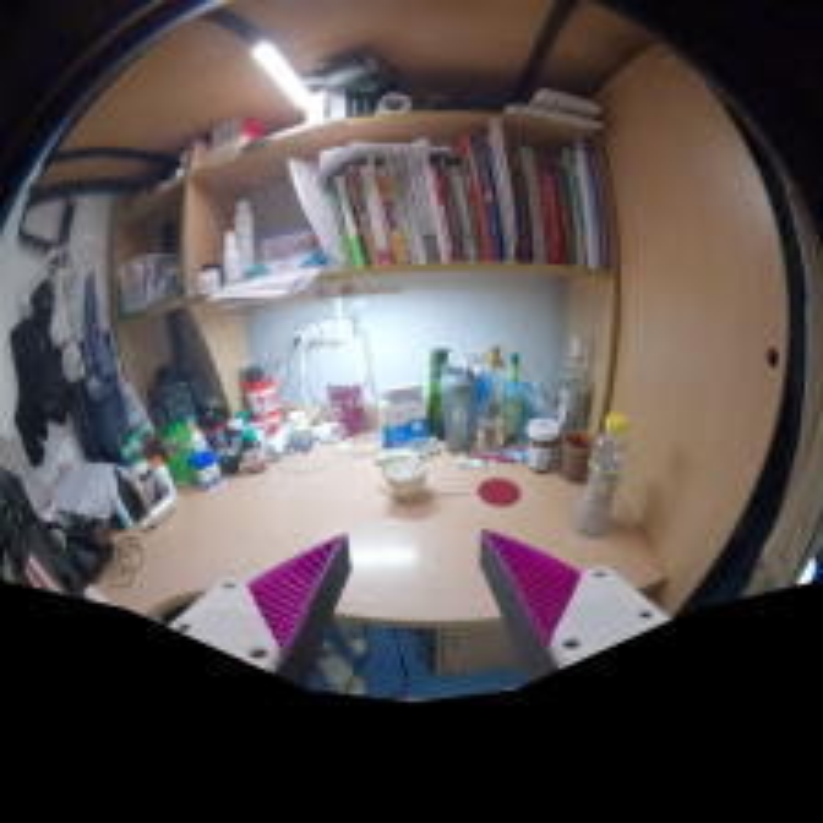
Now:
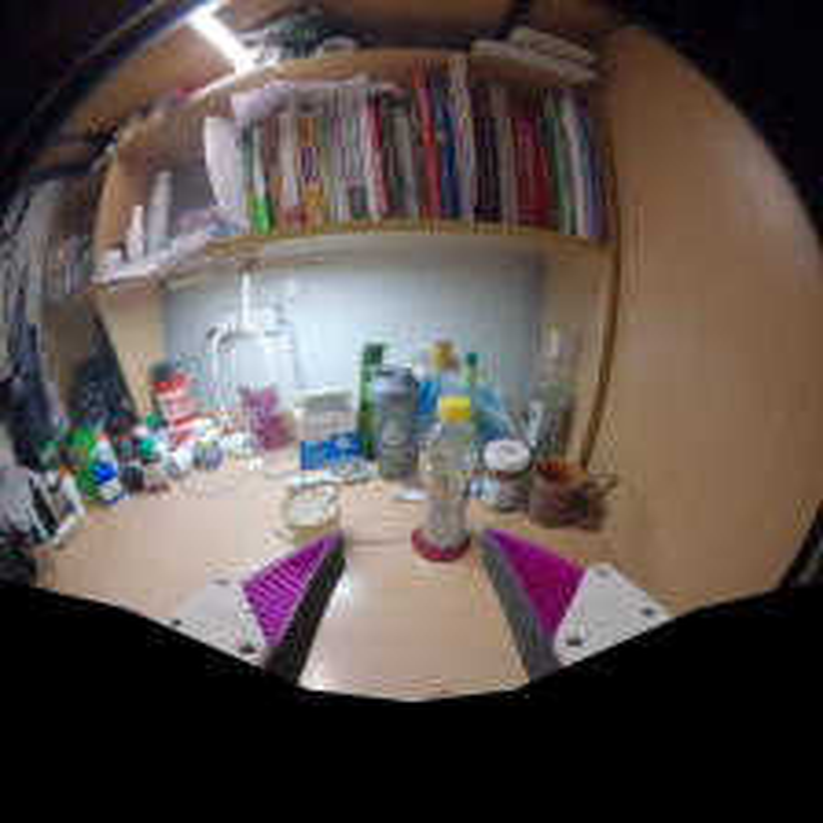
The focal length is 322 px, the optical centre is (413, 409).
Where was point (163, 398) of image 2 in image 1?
[255, 396]
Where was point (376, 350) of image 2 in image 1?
[443, 354]
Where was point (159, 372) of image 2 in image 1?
[251, 374]
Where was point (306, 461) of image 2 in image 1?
[389, 441]
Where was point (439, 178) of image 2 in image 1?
[489, 229]
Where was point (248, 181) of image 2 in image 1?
[340, 223]
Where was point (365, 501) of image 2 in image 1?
[439, 468]
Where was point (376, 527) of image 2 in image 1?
[450, 485]
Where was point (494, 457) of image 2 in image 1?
[534, 430]
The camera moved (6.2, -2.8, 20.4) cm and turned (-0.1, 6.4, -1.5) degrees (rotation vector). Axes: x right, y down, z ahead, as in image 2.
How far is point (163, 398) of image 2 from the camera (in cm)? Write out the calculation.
In image 1: (255, 396)
Lens distortion: too large to triangulate
Estimated depth ~ 63.1 cm
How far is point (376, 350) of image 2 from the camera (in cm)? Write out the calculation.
In image 1: (443, 354)
Lens distortion: small
Without the rotation = (443, 354) rotated by (0.1, -6.4, 1.5) degrees = (408, 354)
Disparity in x = 408 - 376 = 32 px
Pixels from centre = 408 - 413 = -5 px
Depth = (focal length * move right - pixels from centre * move ahead) / disparity = (322 * 6.2 - (-5) * 20.4) / 32 = (1996.4 - (-102)) / 32 = 2098.4 / 32 = 65.6 cm
